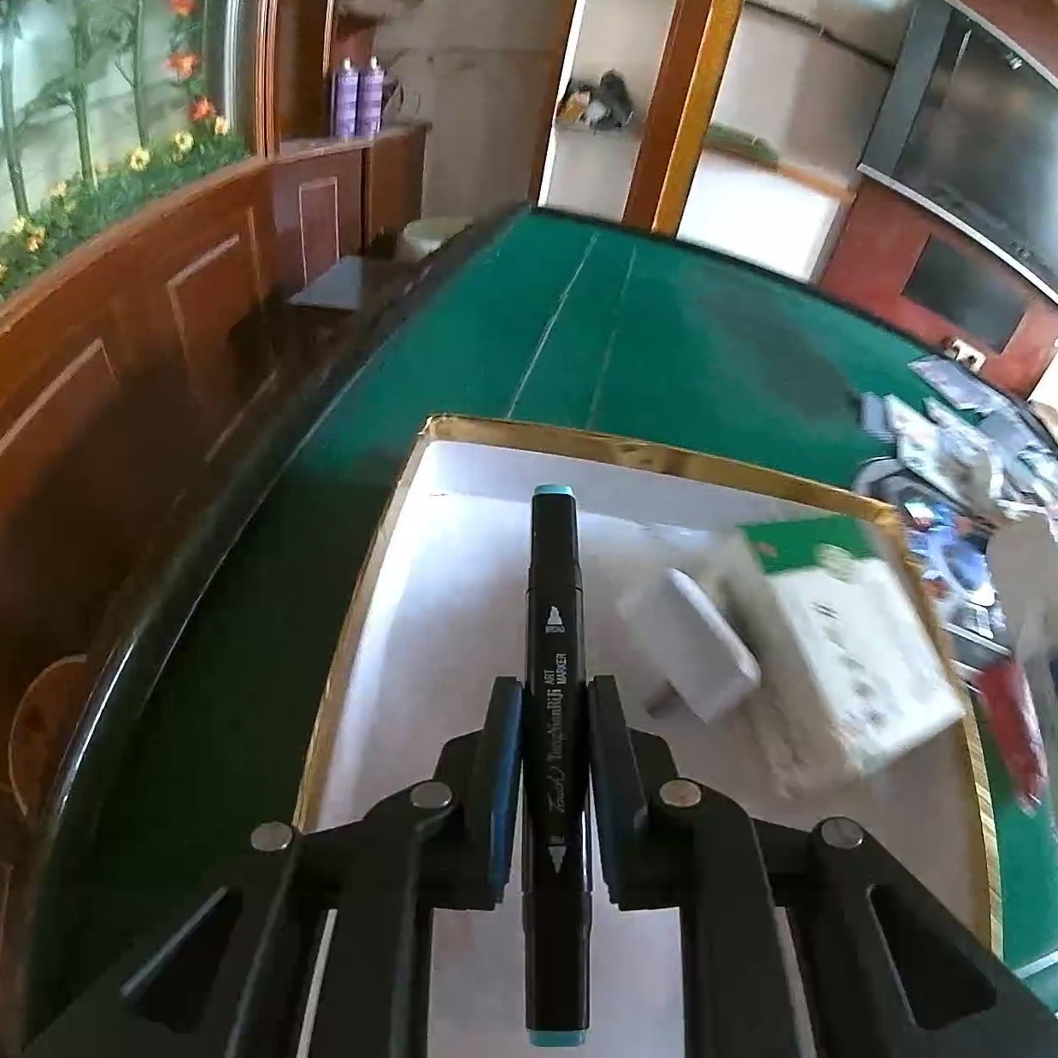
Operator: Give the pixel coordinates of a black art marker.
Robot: <554, 665>
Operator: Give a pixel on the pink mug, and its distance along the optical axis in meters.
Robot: I'd need a view that shows the pink mug, and this one doesn't.
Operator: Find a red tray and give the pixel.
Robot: There isn't a red tray in this view.
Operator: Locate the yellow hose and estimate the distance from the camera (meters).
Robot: This photo doesn't show any yellow hose.
